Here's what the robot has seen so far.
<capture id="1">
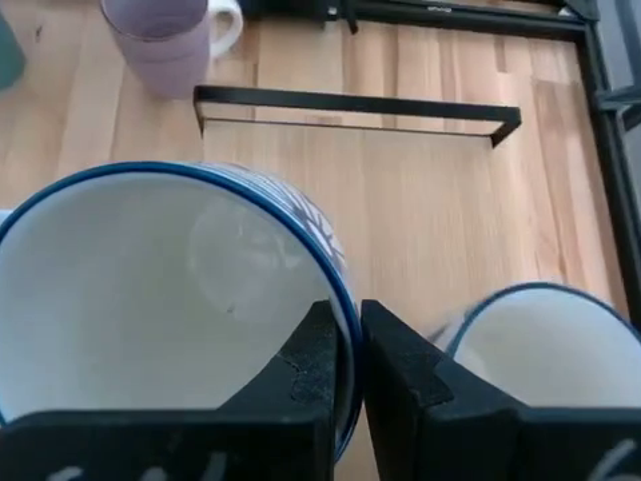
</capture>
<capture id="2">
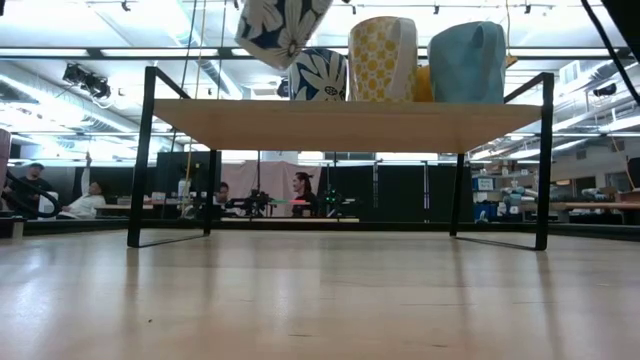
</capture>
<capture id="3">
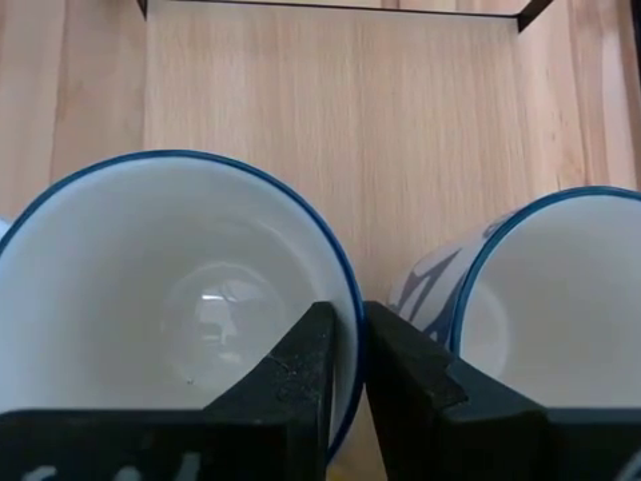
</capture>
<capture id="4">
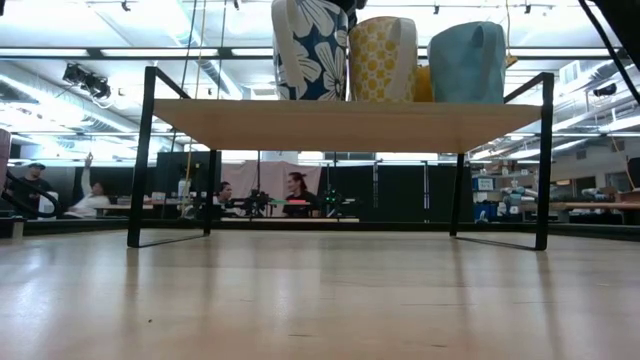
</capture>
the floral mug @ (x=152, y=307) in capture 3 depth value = 14 centimetres.
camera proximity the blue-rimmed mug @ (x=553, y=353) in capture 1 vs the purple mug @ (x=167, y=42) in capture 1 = The blue-rimmed mug.
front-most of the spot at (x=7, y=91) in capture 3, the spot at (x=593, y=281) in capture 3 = The spot at (x=593, y=281) in capture 3.
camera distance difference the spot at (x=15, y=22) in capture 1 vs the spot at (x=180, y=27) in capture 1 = 6 centimetres.
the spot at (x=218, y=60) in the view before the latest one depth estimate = 21 centimetres.
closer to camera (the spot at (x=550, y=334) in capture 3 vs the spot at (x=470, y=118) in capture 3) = The spot at (x=550, y=334) in capture 3.
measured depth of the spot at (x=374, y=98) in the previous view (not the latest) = 22 centimetres.
